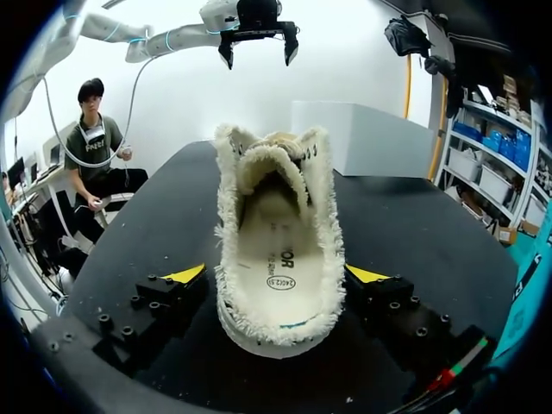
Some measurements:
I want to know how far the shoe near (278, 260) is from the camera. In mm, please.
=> about 119 millimeters
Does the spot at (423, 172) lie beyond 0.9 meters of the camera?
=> no
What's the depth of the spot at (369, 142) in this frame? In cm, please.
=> about 30.1 centimeters
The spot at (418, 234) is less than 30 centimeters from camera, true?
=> yes
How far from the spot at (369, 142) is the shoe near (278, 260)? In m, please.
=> about 0.298 meters
